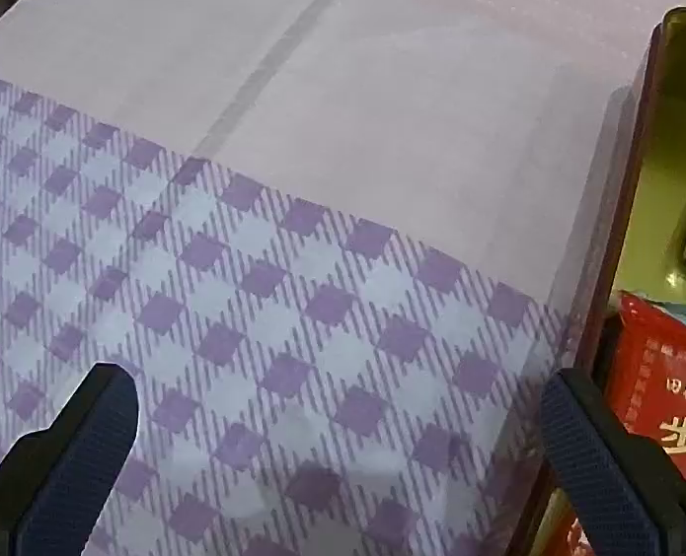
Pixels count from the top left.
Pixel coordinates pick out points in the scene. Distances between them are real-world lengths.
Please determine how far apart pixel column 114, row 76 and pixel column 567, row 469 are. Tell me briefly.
Somewhere around 24.2 cm.
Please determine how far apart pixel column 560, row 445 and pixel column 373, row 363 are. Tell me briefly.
Somewhere around 8.9 cm.
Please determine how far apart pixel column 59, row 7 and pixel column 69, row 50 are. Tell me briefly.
Somewhere around 4.3 cm.
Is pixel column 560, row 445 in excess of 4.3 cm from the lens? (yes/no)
yes
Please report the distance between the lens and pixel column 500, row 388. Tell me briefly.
Looks like 18.1 cm.
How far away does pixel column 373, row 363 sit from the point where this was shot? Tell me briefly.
Its depth is about 18.6 cm.
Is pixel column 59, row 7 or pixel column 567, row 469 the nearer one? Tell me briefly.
Looks like pixel column 567, row 469.
